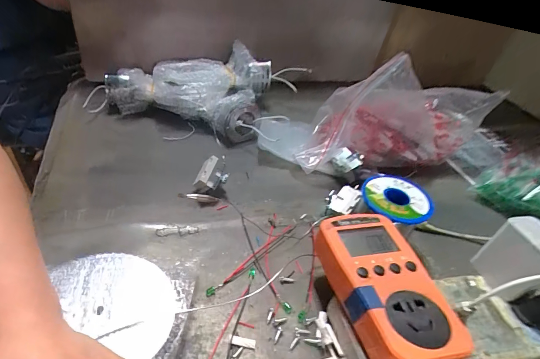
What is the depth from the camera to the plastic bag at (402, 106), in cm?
43.4
